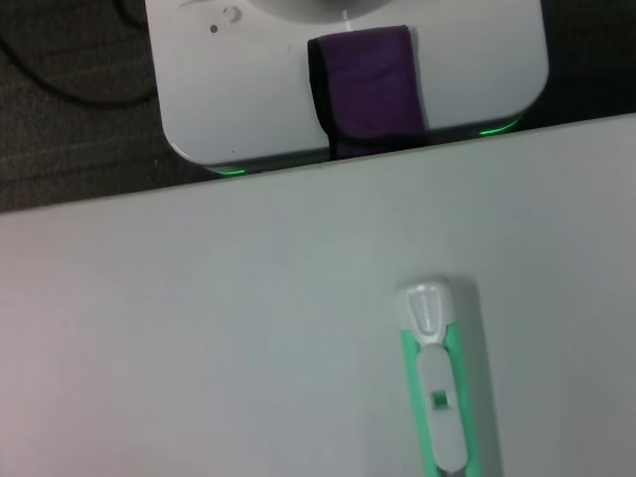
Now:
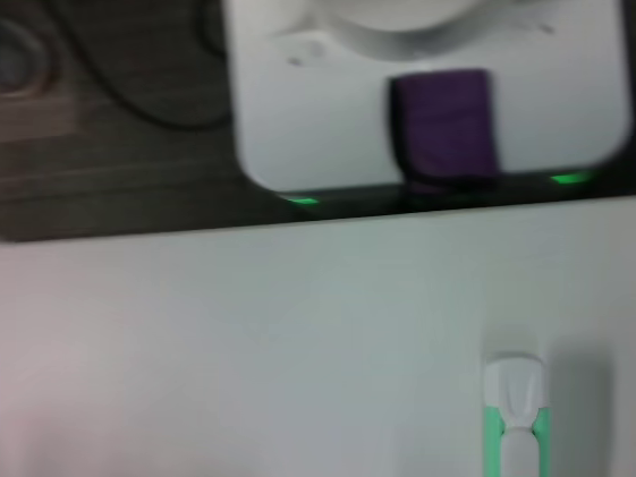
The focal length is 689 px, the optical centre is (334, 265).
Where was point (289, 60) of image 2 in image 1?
[206, 28]
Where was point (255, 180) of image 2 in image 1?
[181, 154]
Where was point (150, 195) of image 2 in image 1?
[78, 178]
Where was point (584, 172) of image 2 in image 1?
[508, 123]
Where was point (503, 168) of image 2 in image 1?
[428, 125]
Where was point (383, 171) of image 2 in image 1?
[309, 136]
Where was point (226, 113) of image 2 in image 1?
[150, 89]
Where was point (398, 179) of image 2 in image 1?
[324, 143]
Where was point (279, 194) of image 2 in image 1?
[207, 167]
